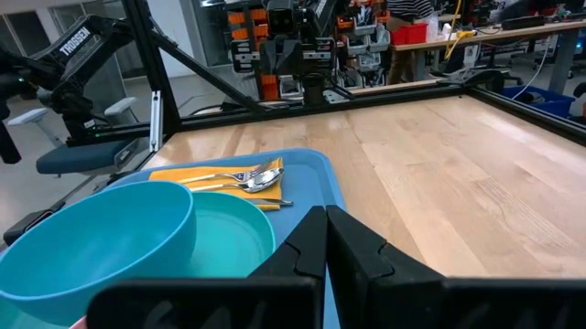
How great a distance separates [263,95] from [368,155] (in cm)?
228.6

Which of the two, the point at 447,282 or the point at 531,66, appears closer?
the point at 447,282

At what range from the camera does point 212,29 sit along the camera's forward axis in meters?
5.141

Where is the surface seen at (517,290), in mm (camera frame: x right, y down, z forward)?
(26, 15, 34)

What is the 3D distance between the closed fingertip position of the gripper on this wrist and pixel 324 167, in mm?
317

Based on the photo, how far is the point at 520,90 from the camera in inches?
100.32

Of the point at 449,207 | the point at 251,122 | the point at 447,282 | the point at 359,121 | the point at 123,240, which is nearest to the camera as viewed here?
the point at 447,282

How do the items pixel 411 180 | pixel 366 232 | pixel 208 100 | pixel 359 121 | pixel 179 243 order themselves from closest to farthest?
1. pixel 366 232
2. pixel 179 243
3. pixel 411 180
4. pixel 359 121
5. pixel 208 100

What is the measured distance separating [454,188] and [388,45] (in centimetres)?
198.2

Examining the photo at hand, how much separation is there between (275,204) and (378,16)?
6.841 feet

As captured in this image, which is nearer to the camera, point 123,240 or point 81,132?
point 123,240

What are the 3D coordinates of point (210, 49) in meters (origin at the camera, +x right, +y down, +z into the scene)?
(-1.502, -2.081, 5.239)

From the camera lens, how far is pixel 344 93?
2.367ft

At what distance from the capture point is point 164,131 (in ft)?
2.363

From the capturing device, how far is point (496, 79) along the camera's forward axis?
680 mm

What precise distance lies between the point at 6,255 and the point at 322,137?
470mm

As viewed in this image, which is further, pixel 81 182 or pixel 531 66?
pixel 531 66

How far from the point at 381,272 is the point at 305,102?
0.695m

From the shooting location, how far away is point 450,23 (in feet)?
7.266

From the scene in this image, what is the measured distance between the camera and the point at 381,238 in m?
0.077

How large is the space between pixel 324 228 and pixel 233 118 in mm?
677

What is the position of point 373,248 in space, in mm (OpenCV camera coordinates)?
(19, 20, 71)

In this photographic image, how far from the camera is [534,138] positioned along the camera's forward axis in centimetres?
46.6

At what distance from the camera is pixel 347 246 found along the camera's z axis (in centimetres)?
7.4

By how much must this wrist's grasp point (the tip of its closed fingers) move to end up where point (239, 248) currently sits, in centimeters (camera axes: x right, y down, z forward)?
(-6.9, 6.8, 20.3)

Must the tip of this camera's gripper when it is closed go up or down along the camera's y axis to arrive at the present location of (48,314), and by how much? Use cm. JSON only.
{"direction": "down", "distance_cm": 7.8}

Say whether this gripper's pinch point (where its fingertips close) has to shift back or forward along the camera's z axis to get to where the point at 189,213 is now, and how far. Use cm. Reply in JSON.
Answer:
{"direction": "forward", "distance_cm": 14.2}
